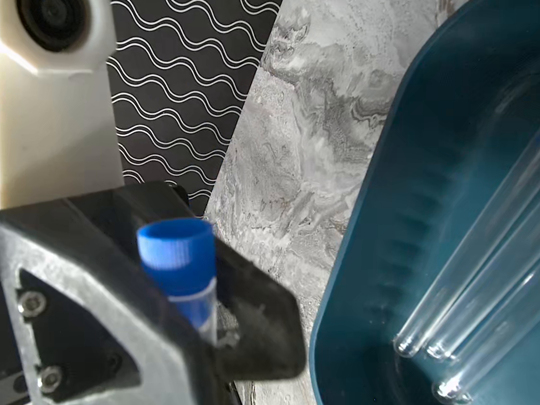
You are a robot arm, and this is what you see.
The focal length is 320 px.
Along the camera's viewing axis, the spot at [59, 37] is 9.8 cm out.
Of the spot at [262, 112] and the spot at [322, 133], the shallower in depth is the spot at [322, 133].
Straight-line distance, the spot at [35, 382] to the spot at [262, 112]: 46.1 cm.
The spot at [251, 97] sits 54.1 cm from the camera.
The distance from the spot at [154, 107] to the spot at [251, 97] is 17.5 cm.
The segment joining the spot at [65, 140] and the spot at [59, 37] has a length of 3.1 cm.
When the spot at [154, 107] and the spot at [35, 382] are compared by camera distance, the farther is the spot at [154, 107].
